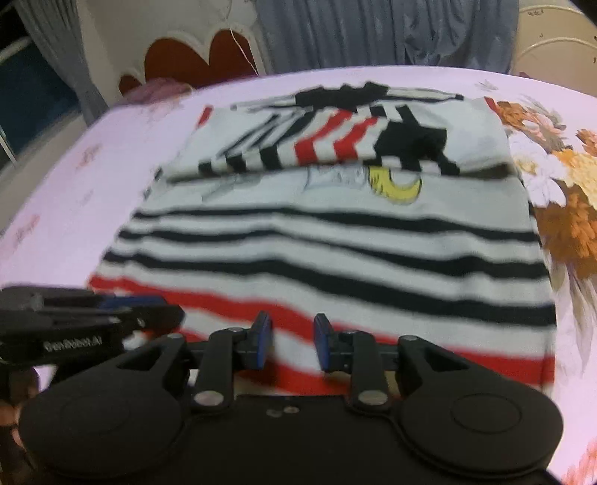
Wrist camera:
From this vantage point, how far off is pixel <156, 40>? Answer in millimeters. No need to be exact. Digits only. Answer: 1373
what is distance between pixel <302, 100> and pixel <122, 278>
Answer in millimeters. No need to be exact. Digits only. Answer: 364
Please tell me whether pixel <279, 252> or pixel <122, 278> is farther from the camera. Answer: pixel <122, 278>
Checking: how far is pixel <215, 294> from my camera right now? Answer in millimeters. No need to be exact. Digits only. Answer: 196
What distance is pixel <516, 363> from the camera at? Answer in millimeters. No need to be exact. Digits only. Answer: 113
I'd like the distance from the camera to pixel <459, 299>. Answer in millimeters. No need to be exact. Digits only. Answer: 150
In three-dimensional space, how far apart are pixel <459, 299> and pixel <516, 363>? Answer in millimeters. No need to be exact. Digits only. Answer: 58
